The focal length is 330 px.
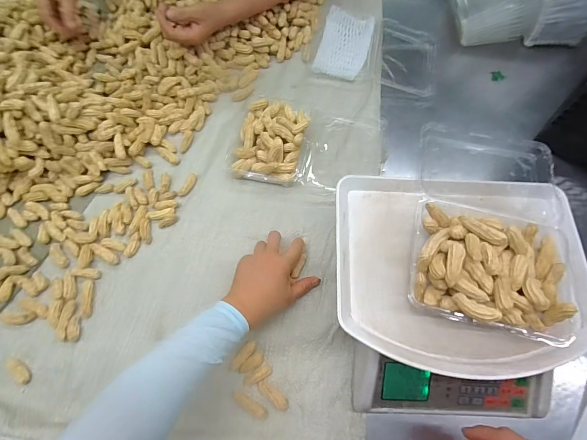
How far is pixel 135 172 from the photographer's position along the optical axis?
0.586m

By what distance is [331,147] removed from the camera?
0.587 meters

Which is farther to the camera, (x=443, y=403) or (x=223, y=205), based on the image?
(x=223, y=205)

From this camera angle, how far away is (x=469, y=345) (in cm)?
36.4

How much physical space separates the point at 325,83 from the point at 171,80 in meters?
0.298

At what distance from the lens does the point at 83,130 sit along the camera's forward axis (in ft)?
1.841

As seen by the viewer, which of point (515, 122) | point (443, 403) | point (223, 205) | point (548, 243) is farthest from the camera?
point (515, 122)

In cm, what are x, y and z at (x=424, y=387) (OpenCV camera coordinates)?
(16.1, 20.6, 40.5)

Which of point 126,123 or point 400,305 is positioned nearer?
point 400,305

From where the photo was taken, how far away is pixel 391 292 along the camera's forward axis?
15.11 inches

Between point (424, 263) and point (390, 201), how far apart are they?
10.5cm

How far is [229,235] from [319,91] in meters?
0.335

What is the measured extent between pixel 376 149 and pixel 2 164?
2.001 feet

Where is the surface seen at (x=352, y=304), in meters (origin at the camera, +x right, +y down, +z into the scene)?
(0.067, 0.096, 0.376)

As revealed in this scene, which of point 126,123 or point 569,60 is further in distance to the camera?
point 569,60

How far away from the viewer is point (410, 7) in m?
0.747

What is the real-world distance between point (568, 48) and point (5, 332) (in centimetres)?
112.2

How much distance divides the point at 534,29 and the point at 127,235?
0.848m

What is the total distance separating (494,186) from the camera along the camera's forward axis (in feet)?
1.411

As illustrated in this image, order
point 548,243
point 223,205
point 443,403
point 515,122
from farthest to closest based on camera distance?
point 515,122
point 223,205
point 443,403
point 548,243

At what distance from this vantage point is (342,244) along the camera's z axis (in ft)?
1.294

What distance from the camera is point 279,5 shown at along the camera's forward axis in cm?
68.5

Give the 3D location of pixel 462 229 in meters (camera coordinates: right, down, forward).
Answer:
(0.187, 0.010, 0.361)
